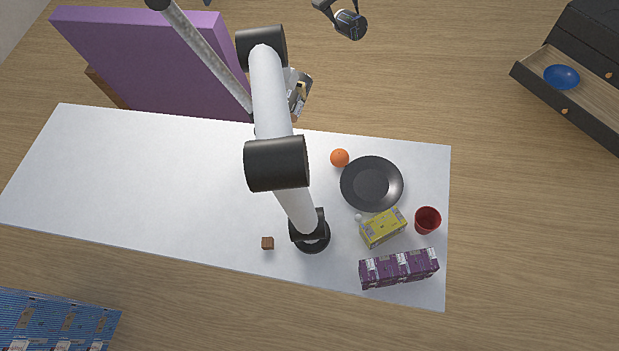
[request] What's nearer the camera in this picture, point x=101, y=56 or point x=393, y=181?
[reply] Point x=393, y=181.
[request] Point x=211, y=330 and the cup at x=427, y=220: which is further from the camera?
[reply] Point x=211, y=330.
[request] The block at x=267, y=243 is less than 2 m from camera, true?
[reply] Yes.
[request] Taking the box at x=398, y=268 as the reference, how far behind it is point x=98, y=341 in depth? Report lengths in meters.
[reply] 0.94 m.
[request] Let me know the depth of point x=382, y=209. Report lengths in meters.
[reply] 1.15 m.
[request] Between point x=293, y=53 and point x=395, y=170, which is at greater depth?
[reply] Point x=293, y=53.
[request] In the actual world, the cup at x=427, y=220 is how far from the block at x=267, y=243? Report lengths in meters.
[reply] 0.53 m.
